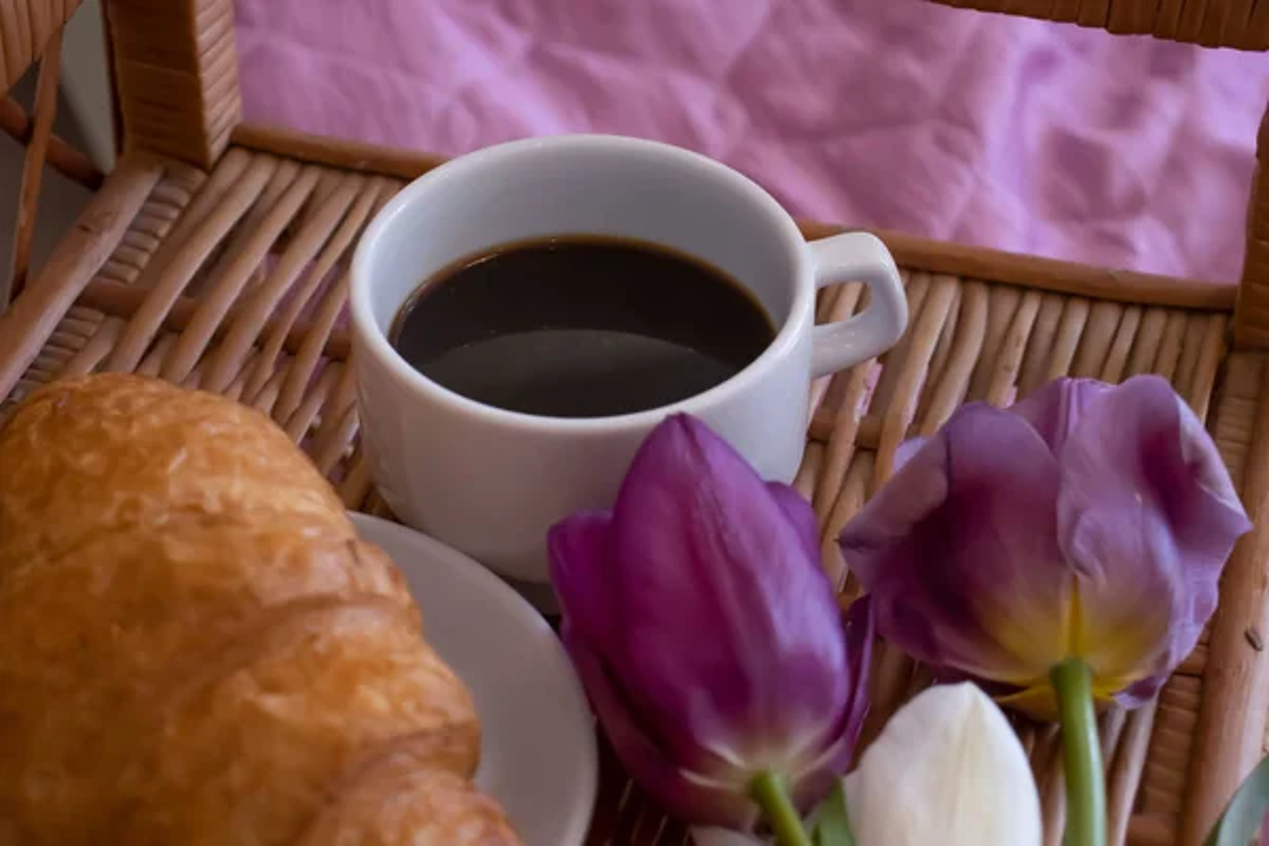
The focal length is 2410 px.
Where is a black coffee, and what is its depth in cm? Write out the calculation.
Position in the image: (582, 326)
Edge pixels: (392, 330), (768, 326)
Size in the image = √((768 − 392)² + (330 − 326)²) = 376 px
Actual size ≈ 7.1 cm
Depth = focal length × actual size ÷ size in the image = 2410 × 7.1 ÷ 376 = 45.5 cm
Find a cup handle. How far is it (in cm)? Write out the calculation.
Position in the image: (868, 322)
Edge pixels: (853, 364), (861, 233)
Size in the image = √((861 − 853)² + (364 − 233)²) = 131 px
Actual size ≈ 2.4 cm
Depth = focal length × actual size ÷ size in the image = 2410 × 2.4 ÷ 131 = 44.2 cm
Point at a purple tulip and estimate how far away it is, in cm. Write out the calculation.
Position in the image: (711, 631)
Edge pixels: (644, 445), (804, 808)
Size in the image = √((804 − 644)² + (808 − 445)²) = 397 px
Actual size ≈ 6.2 cm
Depth = focal length × actual size ÷ size in the image = 2410 × 6.2 ÷ 397 = 37.6 cm
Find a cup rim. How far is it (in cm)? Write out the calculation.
Position in the image: (544, 421)
Edge pixels: (350, 290), (811, 282)
Size in the image = √((811 − 350)² + (290 − 282)²) = 461 px
Actual size ≈ 8.1 cm
Depth = focal length × actual size ÷ size in the image = 2410 × 8.1 ÷ 461 = 42.3 cm
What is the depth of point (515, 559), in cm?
42.8
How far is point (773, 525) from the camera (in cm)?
38.2
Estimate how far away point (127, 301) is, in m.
0.498
